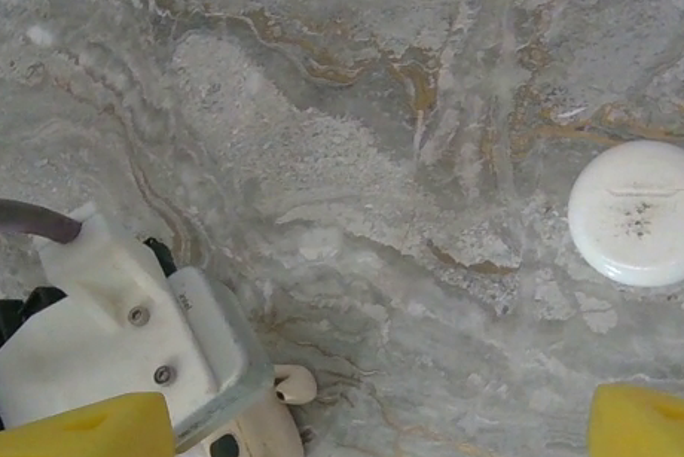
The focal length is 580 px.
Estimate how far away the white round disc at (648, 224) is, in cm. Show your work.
True span ≈ 4.8 cm
Opposite edges: (648, 142), (648, 286)
Span in pixels = 286 - 142 = 144 px
Distance = focal length × true span / span in pixels = 580 × 4.8 / 144 = 19.3 cm
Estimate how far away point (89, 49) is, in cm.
36.9
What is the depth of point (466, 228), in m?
0.24
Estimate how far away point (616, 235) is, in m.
0.19
